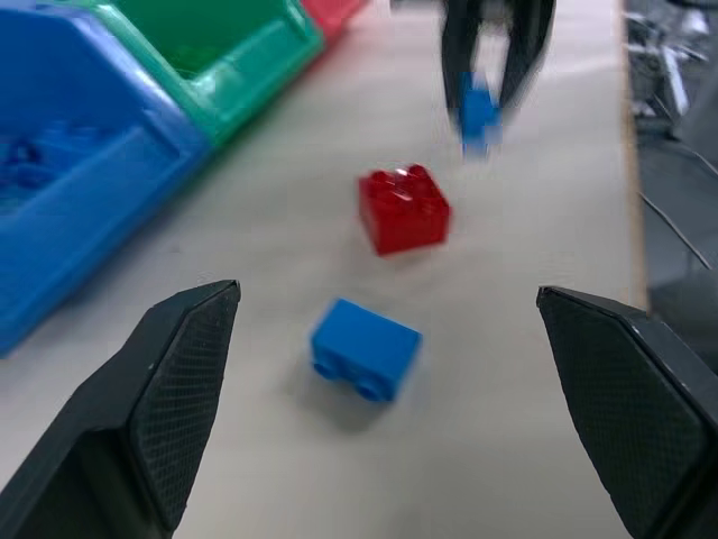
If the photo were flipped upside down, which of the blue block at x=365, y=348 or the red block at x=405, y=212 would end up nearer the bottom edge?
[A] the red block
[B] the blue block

[A]

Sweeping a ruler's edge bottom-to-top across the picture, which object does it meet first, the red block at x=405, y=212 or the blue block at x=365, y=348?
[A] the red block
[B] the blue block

[B]

